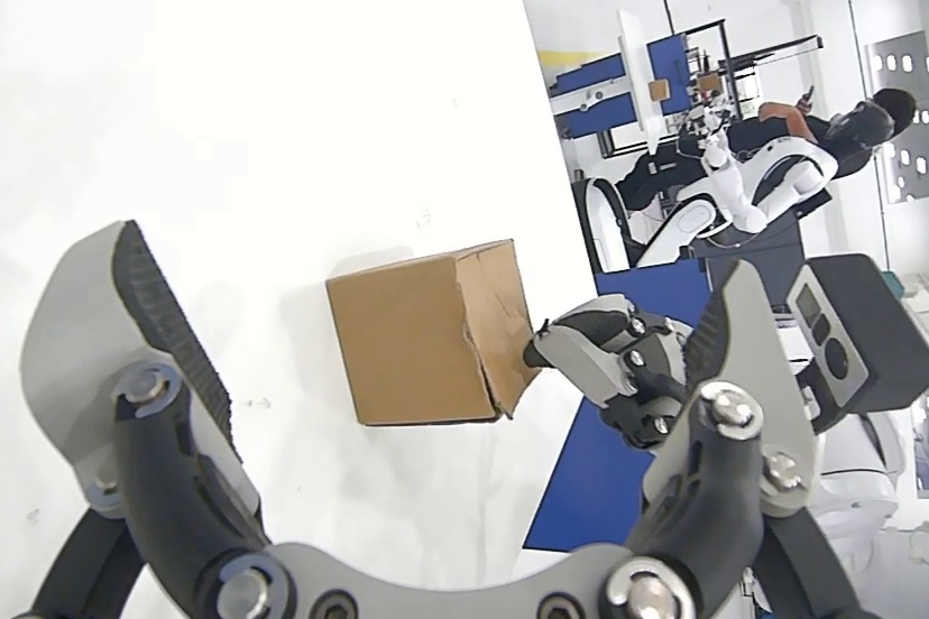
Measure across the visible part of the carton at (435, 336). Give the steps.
Real span ≈ 8.5 cm
Endpoints: (418, 258), (454, 423)
Span in pixels = √((454 − 418)² + (423 − 258)²) = 169 px
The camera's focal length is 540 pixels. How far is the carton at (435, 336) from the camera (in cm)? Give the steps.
Distance from the camera = focal length × real span / span in pixels = 540 × 8.5 / 169 = 27.2 cm
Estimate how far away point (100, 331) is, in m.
0.081
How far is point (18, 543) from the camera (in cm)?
15.2
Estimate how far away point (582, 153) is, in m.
3.570
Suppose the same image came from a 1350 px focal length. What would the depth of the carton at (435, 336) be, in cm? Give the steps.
Distance from the camera = focal length × real span / span in pixels = 1350 × 8.5 / 169 = 67.9 cm
